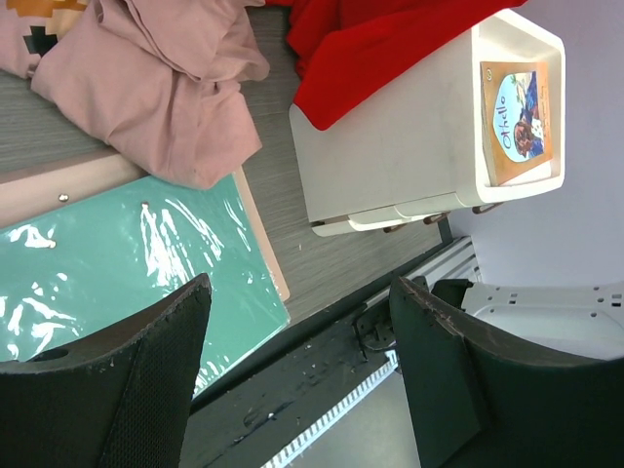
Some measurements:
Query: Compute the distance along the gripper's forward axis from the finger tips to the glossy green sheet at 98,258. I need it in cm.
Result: 12.9cm.
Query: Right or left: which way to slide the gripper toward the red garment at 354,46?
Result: Right.
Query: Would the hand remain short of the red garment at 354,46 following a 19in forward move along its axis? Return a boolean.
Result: False
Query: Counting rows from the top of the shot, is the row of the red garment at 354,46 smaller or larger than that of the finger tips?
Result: Smaller.
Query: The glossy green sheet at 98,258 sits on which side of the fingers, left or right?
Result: Left.
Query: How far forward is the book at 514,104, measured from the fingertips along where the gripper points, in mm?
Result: 317mm.
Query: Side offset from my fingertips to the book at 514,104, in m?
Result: Right: 0.241m.
